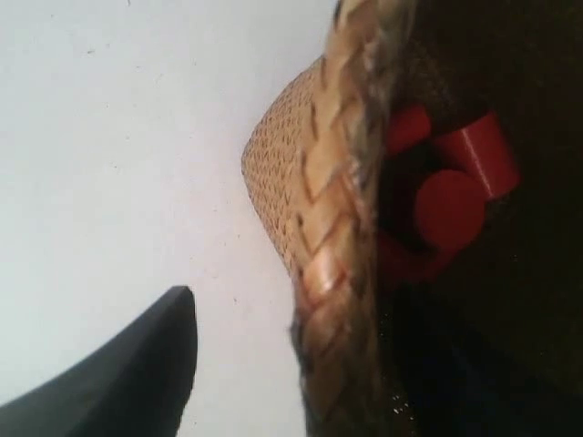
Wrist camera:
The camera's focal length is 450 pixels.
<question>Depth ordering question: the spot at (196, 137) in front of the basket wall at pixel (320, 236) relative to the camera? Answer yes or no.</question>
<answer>no</answer>
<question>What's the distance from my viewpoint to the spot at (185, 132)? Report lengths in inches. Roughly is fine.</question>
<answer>11</answer>
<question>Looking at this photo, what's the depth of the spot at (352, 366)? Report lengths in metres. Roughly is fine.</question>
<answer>0.07</answer>
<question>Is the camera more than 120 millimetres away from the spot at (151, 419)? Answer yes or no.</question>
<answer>no</answer>
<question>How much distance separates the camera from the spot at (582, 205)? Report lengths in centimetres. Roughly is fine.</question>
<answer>28</answer>
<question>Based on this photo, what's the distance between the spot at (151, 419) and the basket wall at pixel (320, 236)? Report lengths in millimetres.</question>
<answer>51</answer>
